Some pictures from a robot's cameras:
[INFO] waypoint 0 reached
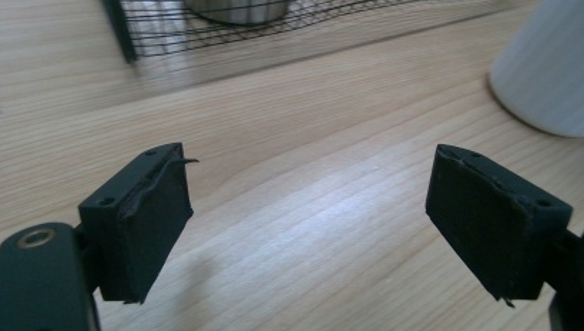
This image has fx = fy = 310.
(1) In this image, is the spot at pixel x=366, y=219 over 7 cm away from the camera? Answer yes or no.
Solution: Yes.
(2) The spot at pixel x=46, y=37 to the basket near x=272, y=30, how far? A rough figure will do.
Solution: 14 cm.
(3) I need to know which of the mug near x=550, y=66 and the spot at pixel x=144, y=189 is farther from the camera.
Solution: The mug near x=550, y=66.
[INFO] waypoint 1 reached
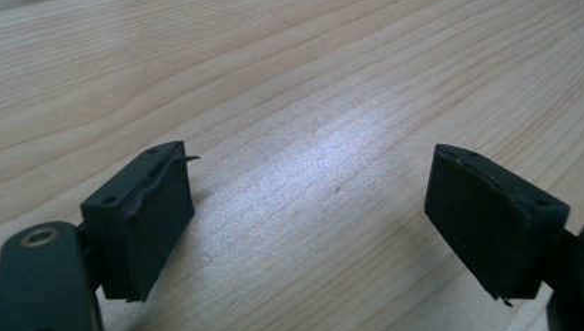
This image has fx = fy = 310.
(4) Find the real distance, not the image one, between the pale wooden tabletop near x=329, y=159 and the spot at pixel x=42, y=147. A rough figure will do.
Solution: 10 cm.
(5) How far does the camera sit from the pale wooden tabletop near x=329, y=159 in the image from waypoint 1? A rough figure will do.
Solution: 12 cm.
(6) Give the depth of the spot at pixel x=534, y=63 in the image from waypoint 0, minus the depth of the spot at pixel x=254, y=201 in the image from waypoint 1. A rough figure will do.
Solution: 8 cm.
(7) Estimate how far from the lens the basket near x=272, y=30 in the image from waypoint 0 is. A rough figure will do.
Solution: 22 cm.
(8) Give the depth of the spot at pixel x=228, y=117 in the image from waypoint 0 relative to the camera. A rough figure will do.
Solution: 17 cm.
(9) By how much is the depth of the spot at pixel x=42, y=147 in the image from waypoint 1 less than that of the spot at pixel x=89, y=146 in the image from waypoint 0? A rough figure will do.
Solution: 4 cm.
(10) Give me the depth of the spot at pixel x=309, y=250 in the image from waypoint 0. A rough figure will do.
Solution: 14 cm.
